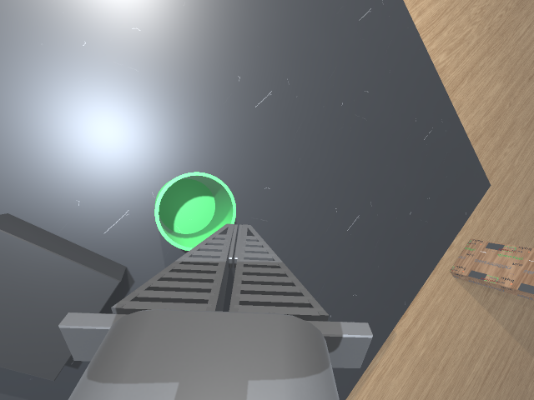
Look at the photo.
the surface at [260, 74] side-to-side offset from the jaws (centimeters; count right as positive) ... 1.3
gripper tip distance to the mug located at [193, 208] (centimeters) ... 15.6
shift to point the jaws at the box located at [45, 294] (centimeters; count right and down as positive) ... (-16.5, 7.7)
